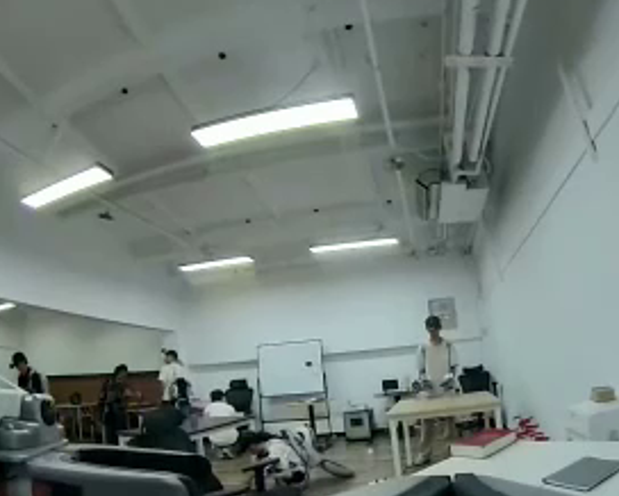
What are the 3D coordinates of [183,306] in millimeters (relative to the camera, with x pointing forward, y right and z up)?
(7349, -2616, -1120)

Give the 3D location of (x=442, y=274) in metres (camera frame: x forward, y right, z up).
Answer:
(5.761, 2.308, -0.434)

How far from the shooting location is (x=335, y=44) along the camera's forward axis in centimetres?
295.3

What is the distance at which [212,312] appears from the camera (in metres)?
7.023

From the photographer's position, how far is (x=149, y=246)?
257.11 inches

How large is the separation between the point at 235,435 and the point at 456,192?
4295 mm

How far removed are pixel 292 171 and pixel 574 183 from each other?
3.475 metres

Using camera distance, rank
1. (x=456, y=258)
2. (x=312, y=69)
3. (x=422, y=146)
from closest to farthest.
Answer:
1. (x=312, y=69)
2. (x=422, y=146)
3. (x=456, y=258)

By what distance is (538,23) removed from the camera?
1.992 m

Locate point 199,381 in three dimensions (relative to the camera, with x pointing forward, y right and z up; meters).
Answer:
(6.639, -2.227, -2.452)

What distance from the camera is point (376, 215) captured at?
5.417 m

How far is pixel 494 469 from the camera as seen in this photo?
87.8 centimetres

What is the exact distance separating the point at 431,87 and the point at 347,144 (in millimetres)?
1104

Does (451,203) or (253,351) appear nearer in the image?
(451,203)

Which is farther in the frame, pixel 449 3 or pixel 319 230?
pixel 319 230

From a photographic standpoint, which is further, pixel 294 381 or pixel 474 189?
pixel 294 381

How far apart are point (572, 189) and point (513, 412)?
3.065 meters

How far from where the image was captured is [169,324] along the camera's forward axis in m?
7.012

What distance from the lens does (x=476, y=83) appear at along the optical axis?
6.895ft

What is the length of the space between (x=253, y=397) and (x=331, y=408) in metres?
1.474

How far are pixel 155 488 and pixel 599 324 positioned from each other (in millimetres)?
2046

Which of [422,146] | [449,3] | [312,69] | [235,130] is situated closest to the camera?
[449,3]

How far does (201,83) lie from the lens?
3449mm
